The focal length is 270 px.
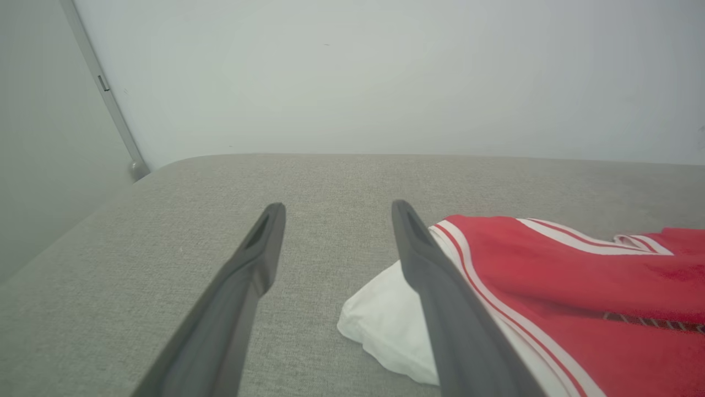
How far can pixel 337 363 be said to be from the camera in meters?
0.180

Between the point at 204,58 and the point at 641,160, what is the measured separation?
105.0 centimetres

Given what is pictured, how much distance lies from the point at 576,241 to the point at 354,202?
0.218 m

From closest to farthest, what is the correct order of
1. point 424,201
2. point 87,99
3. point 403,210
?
point 403,210 < point 424,201 < point 87,99

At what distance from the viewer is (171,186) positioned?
39.0 cm

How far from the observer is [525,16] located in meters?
0.490

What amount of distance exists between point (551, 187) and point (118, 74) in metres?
0.916

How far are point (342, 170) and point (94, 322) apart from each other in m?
0.317

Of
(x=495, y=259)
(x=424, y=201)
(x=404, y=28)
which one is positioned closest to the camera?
(x=495, y=259)

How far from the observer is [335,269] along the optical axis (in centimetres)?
24.2

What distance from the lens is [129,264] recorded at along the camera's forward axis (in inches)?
10.21

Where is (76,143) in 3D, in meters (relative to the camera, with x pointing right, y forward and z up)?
(-0.615, 0.572, 0.108)

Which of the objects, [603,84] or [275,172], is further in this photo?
[603,84]

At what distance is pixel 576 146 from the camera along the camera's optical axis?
610 mm

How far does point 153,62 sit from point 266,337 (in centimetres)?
69.4

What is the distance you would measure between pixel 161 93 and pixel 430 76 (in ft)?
2.087

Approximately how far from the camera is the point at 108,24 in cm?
56.0

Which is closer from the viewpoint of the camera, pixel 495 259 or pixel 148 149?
pixel 495 259

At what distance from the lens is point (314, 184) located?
1.216 feet

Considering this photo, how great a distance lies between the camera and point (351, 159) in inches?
17.66

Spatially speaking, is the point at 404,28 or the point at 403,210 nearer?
the point at 403,210

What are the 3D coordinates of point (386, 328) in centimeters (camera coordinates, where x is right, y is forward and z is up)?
(2.5, 18.8, -9.7)

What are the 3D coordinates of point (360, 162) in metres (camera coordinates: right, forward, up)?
(0.015, 0.434, 0.046)
